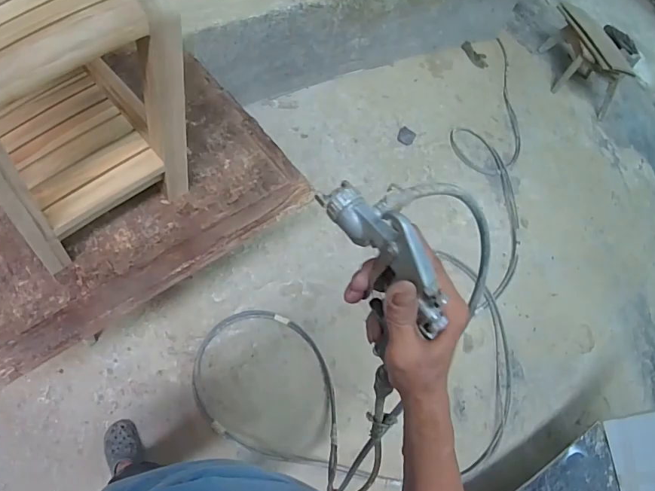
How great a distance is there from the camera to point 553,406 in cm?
153.2

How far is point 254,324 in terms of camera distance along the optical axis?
4.682 feet

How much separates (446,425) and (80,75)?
86.1 centimetres

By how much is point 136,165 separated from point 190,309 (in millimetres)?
767

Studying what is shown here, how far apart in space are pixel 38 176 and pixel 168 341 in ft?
2.637

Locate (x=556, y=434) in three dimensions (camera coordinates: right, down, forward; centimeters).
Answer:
(90.6, 64.7, 149.2)

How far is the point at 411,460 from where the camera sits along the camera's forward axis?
364 millimetres

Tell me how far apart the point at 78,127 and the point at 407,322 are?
0.679 metres

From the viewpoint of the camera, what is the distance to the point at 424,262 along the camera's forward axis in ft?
1.024

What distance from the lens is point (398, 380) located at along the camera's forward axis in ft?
1.092

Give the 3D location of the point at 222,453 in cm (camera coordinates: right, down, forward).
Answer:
(-28.2, 59.3, 120.9)

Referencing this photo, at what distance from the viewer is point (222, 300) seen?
1438 millimetres

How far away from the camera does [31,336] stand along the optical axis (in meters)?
0.667

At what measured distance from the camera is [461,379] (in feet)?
4.901

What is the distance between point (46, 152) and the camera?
67.9 centimetres

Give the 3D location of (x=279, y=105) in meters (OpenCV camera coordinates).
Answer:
(-0.174, -0.573, 1.842)
